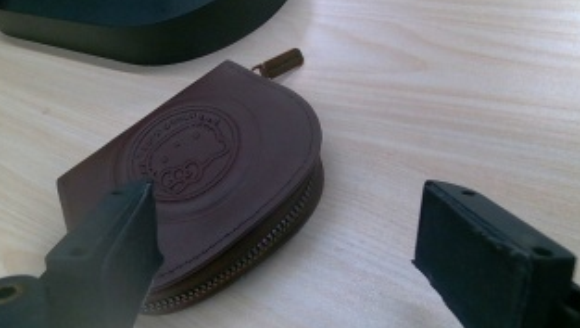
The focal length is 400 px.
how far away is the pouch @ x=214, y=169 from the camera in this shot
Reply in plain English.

About 153 millimetres.

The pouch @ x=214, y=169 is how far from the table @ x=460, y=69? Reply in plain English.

Around 123 millimetres.

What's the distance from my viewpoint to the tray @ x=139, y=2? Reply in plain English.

The tray @ x=139, y=2 sits about 288 millimetres away.

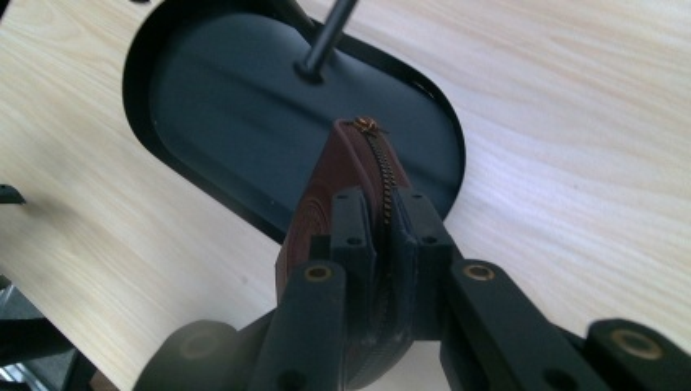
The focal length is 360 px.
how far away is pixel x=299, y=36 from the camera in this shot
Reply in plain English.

About 291 millimetres.

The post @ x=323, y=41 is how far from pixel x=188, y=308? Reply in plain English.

Around 242 millimetres.

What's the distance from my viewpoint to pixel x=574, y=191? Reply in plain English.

Pixel x=574, y=191 sits about 234 millimetres away.

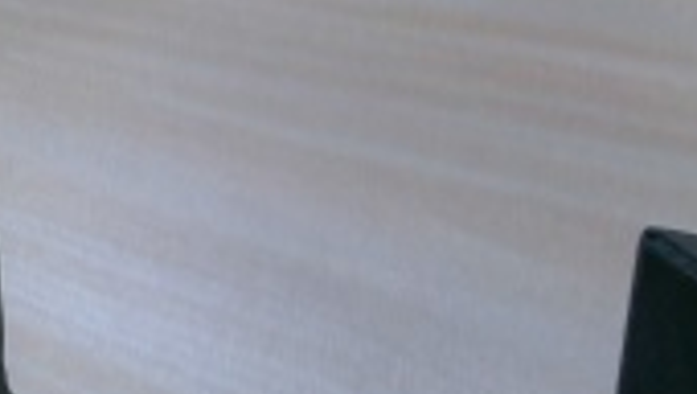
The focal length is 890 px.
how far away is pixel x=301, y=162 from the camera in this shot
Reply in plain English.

About 171 millimetres.

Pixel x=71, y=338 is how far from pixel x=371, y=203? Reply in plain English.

Around 60 millimetres.

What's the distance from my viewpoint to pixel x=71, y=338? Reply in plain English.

Pixel x=71, y=338 sits about 157 millimetres away.

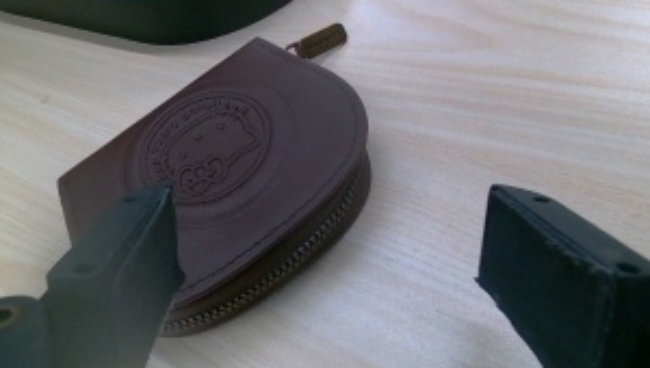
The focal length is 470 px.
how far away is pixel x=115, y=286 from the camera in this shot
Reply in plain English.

About 65 millimetres.

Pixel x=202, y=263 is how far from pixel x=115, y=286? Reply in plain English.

Around 70 millimetres.

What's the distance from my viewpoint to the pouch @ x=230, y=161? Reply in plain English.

The pouch @ x=230, y=161 sits about 155 millimetres away.

